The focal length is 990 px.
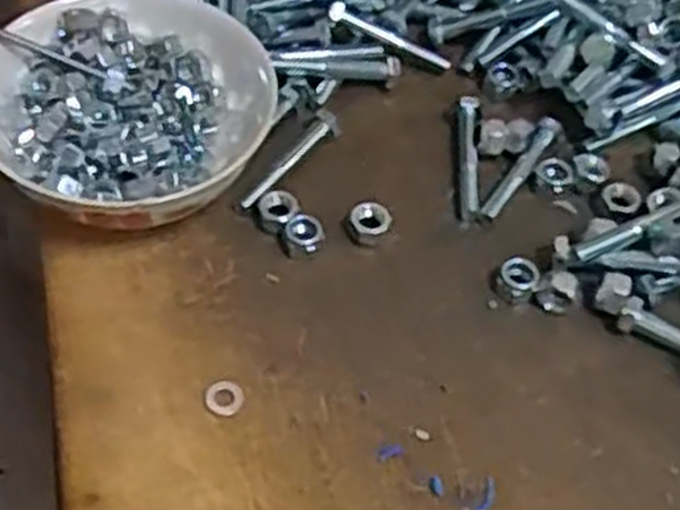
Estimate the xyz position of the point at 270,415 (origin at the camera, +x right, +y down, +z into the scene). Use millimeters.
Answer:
(-28, 66, 404)

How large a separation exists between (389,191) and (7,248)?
0.66 metres

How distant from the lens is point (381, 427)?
1.335 ft

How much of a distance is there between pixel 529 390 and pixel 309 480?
10.4cm

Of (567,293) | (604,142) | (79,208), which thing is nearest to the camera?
(79,208)

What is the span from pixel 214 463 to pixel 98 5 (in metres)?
0.23

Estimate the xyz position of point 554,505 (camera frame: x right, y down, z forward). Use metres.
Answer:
(0.084, 0.098, 0.392)

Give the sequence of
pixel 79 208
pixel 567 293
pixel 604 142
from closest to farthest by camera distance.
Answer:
1. pixel 79 208
2. pixel 567 293
3. pixel 604 142

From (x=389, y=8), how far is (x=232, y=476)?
0.929 feet

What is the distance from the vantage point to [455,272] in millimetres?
462

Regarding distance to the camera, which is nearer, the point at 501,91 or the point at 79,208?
the point at 79,208

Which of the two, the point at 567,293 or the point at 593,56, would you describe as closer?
the point at 567,293

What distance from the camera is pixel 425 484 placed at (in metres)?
0.39

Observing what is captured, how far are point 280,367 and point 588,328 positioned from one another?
0.466 feet

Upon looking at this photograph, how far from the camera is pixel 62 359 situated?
1.351 feet

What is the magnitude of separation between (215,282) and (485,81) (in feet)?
0.64

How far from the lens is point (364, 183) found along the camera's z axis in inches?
19.32

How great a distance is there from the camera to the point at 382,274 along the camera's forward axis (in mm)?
457

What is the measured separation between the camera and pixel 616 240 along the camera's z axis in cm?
45.4

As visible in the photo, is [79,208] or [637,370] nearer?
[79,208]

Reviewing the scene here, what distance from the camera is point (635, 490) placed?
0.40 metres

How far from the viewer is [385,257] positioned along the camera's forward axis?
46.2 cm

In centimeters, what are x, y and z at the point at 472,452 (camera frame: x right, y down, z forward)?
(5.4, 8.0, 40.4)
